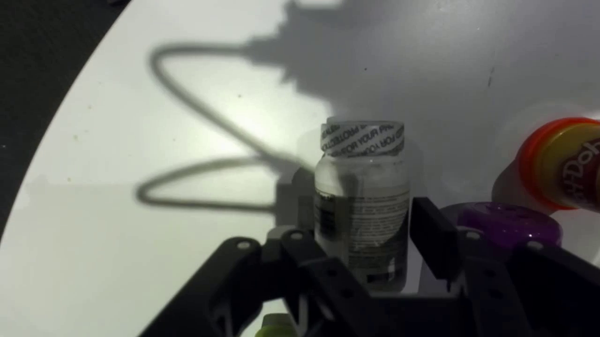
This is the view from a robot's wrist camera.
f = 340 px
What's the depth to the spot at (225, 322)?

About 9.4 cm.

Along the viewing direction, how far away is the white bottle near (361, 206)?

About 14.4 cm.

So how far is the spot at (262, 141) from the white bottle near (361, 206)?

About 7.6 cm.

